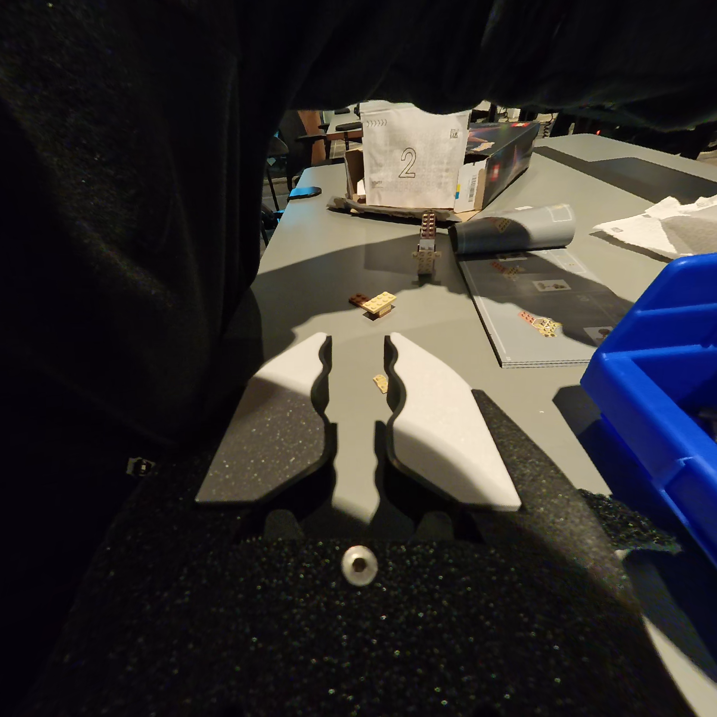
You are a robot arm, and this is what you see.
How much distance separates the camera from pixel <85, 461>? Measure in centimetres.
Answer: I'd estimate 14.0 cm.
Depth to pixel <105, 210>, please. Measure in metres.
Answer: The depth is 0.119 m.
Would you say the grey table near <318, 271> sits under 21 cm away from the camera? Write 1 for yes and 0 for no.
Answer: 0
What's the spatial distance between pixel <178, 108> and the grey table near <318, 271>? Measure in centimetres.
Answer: I'd say 24.8 cm.
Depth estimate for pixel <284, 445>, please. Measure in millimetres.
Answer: Looks like 75 mm.
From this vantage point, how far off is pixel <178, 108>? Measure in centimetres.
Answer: Roughly 13.4 cm from the viewpoint.
